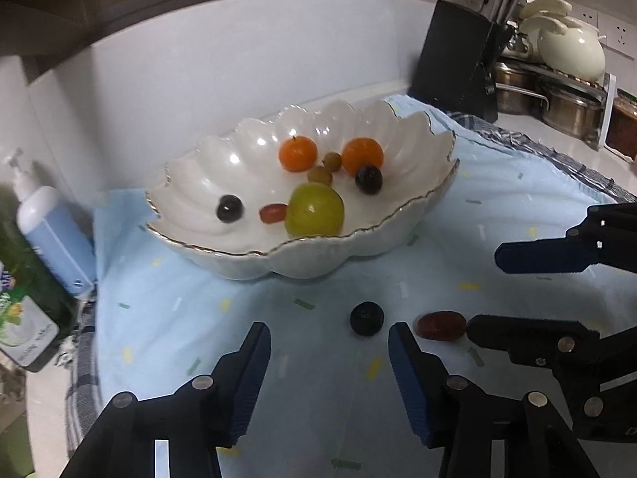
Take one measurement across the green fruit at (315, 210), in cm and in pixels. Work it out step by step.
Actual size: about 4.3 cm
Edge pixels: (287, 210), (344, 210)
Size in the image = 344 - 287 = 57 px
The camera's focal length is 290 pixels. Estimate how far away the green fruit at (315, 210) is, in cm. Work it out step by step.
Depth = focal length * actual size / size in the image = 290 * 4.3 / 57 = 21.9 cm
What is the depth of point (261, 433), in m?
0.134
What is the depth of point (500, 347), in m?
0.102
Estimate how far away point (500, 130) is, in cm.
38.2
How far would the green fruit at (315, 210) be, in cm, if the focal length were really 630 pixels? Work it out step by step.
Depth = focal length * actual size / size in the image = 630 * 4.3 / 57 = 47.5 cm
